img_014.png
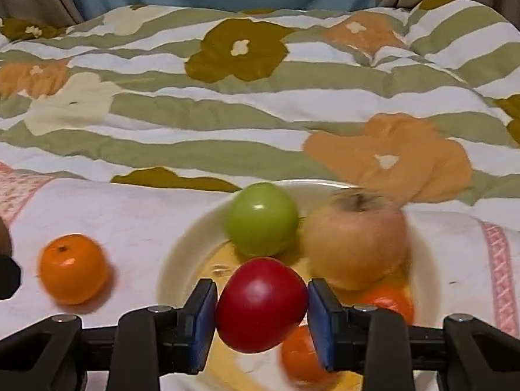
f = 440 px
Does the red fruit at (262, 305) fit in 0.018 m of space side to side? No.
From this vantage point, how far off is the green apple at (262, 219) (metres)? Approximately 0.31 m.
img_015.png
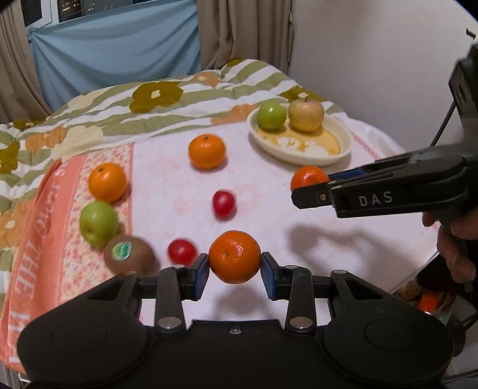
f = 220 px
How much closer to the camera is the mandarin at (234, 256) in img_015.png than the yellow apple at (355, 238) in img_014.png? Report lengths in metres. 0.14 m.
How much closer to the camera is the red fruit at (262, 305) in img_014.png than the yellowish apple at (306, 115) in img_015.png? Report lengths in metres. 0.24 m.
